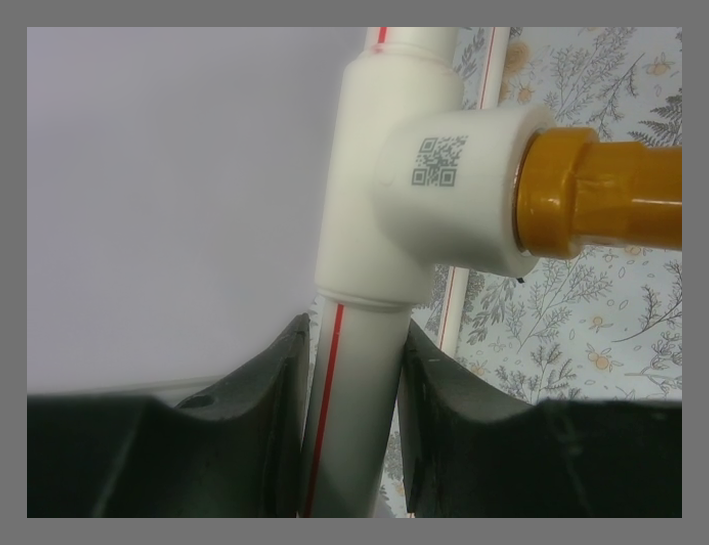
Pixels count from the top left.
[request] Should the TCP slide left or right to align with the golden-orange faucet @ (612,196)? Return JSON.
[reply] {"result": "right"}
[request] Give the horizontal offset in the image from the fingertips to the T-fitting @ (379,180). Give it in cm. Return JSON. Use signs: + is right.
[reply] {"right_cm": 0.7}
